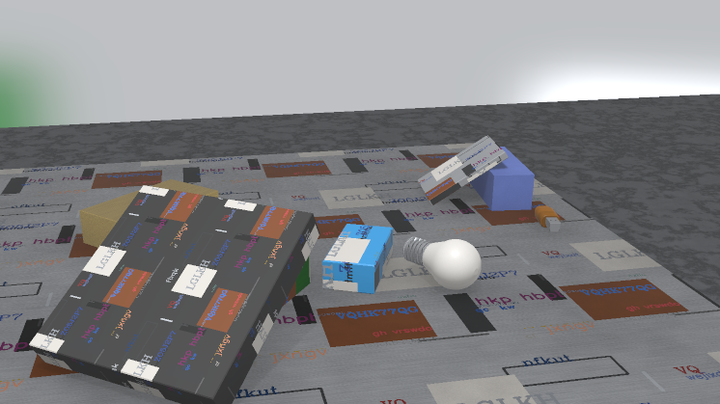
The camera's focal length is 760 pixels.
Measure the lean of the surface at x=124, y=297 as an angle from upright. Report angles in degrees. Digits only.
60
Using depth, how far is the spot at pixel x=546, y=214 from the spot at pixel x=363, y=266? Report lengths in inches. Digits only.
7.2
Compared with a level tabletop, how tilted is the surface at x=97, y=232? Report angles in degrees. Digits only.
90
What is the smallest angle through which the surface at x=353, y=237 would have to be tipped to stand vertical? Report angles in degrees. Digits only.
90
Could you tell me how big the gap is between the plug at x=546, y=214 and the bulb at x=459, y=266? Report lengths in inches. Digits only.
4.2
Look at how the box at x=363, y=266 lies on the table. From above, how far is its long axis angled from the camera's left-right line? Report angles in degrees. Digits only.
78
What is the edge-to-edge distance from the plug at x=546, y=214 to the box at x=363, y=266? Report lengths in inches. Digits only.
4.9
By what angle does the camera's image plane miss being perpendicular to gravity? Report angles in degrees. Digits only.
71
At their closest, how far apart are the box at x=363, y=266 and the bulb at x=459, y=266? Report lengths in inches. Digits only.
0.5
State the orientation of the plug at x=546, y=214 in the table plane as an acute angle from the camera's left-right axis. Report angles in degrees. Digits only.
88
